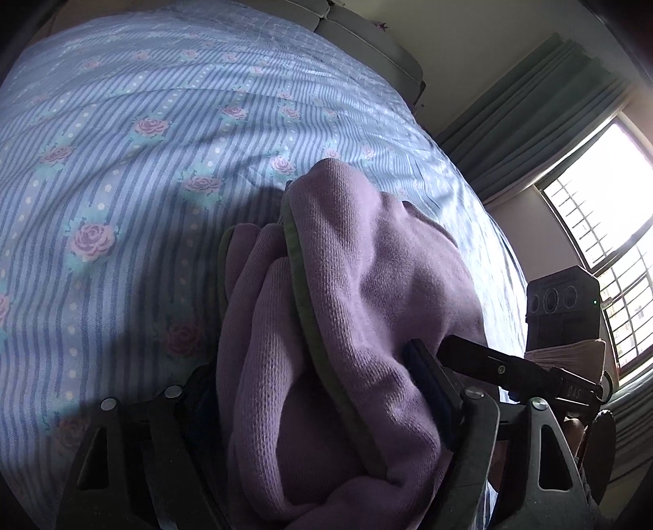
- Estimate how far from the lens the surface at [315, 301] is. [cm]
- Approximately 7.8 cm
- Estimate how far from the lens the surface at [518, 257] is. [cm]
- Approximately 134.6 cm
- Estimate how far from the lens the surface at [439, 313] is. [cm]
- Approximately 11.4 cm
- Estimate how far from the lens the surface at [387, 285] is. [cm]
- Approximately 10.6 cm
- Estimate how far from the lens the surface at [457, 98] is. [cm]
- Approximately 158.5 cm
